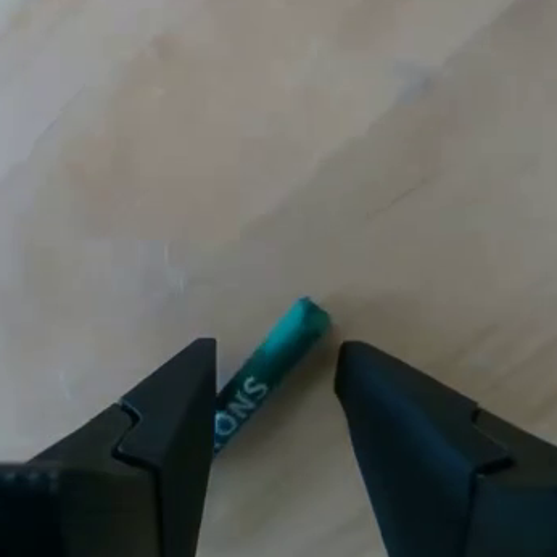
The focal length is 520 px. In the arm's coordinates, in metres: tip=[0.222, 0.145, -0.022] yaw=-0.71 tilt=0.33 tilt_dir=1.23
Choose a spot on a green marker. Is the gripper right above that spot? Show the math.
Green marker: pixel (272, 366)
Spot straight below the gripper: (291, 367)
Gap right in the image ≈ -0.003 m
Gap up in the image ≈ 0.003 m
Image right, in the arm's axes = (cos(yaw), sin(yaw)) = (cos(-0.71), sin(-0.71)) = (0.758, -0.652)
Image up, in the arm's axes = (-sin(yaw), cos(yaw)) = (0.652, 0.758)
Move = gap right × image right + gap up × image up = -0.003 × (0.758, -0.652) + 0.003 × (0.652, 0.758) = (0.000, 0.004) m
Target = tip + move = (0.222, 0.145) + (0.000, 0.004) = (0.222, 0.149) m
Distance to move = √(0.000² + 0.004²) = 0.004 m
Lined up (within 0.02 m)? 0.004 < 0.02, so yes
